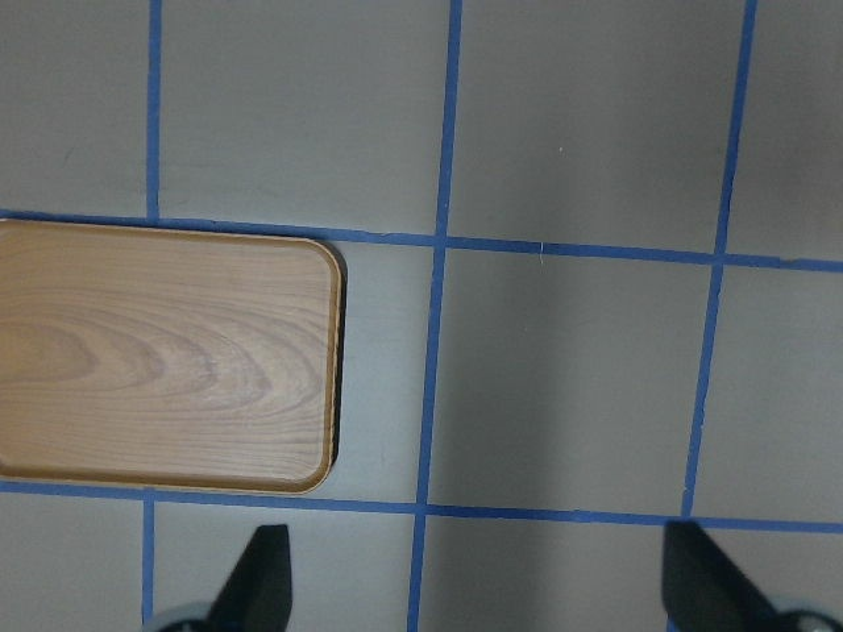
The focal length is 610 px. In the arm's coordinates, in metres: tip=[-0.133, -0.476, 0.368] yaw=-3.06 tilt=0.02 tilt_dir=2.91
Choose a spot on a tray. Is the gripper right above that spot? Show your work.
Tray: pixel (167, 356)
Spot straight below the gripper: (431, 336)
Gap right in the image ≈ -0.226 m
Gap up in the image ≈ -0.014 m
Image right, in the arm's axes = (cos(yaw), sin(yaw)) = (cos(-3.06), sin(-3.06)) = (-0.997, -0.082)
Image up, in the arm's axes = (-sin(yaw), cos(yaw)) = (0.082, -0.997)
Move = gap right · image right + gap up · image up = -0.226 · (-0.997, -0.082) + (-0.014) · (0.082, -0.997) = (0.224, 0.032) m
New position = tip + move = (-0.133, -0.476) + (0.224, 0.032) = (0.091, -0.444) m
Length of the move = √(0.224² + 0.032²) = 0.226 m
Lined up (within 0.02 m)? 0.226 ≥ 0.02, so no
